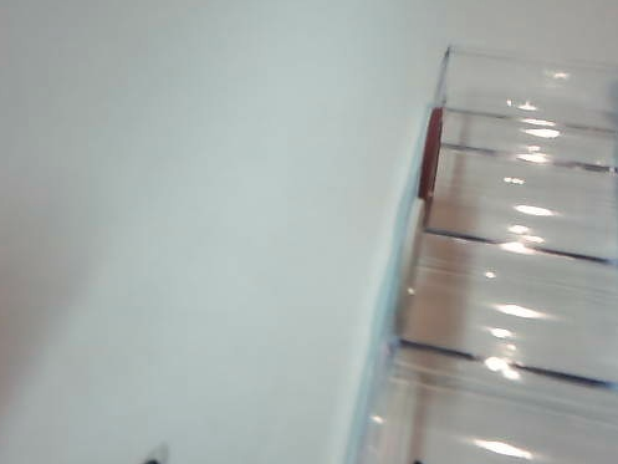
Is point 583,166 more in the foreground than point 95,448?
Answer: no
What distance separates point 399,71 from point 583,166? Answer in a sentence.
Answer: It comes to 8.9 cm.
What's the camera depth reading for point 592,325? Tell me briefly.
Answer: Approximately 16.4 cm.
